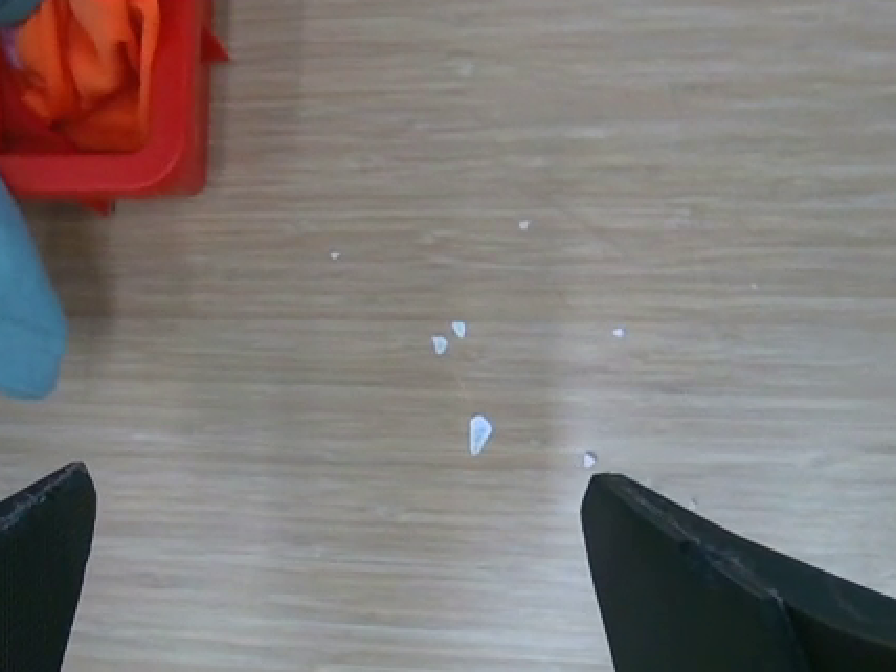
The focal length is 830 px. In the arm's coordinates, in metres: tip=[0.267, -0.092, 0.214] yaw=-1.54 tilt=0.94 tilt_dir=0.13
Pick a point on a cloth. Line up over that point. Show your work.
Cloth: pixel (91, 40)
Going straight down, the gripper lands at: (415, 461)
Gap right in the picture: about -0.116 m
Gap up in the picture: about 0.159 m
Picture right, in the arm's axes = (cos(yaw), sin(yaw)) = (cos(-1.54), sin(-1.54)) = (0.031, -1.000)
Picture up, in the arm's axes = (-sin(yaw), cos(yaw)) = (1.000, 0.031)
Move = gap right * picture right + gap up * picture up = -0.116 * (0.031, -1.000) + 0.159 * (1.000, 0.031) = (0.155, 0.121) m
New position = tip + move = (0.267, -0.092) + (0.155, 0.121) = (0.422, 0.029) m
Distance to move = sqrt(0.155^2 + 0.121^2) = 0.197 m
Already lined up (within 0.02 m)? 0.197 >= 0.02, so no
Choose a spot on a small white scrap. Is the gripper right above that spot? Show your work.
Small white scrap: pixel (480, 430)
Going straight down, the gripper lands at: (415, 461)
Gap right in the picture: about 0.027 m
Gap up in the picture: about 0.013 m
Picture right, in the arm's axes = (cos(yaw), sin(yaw)) = (cos(-1.54), sin(-1.54)) = (0.031, -1.000)
Picture up, in the arm's axes = (-sin(yaw), cos(yaw)) = (1.000, 0.031)
Move = gap right * picture right + gap up * picture up = 0.027 * (0.031, -1.000) + 0.013 * (1.000, 0.031) = (0.014, -0.027) m
New position = tip + move = (0.267, -0.092) + (0.014, -0.027) = (0.281, -0.119) m
Distance to move = sqrt(0.014^2 + (-0.027)^2) = 0.030 m
Lined up (within 0.02 m)? 0.030 >= 0.02, so no
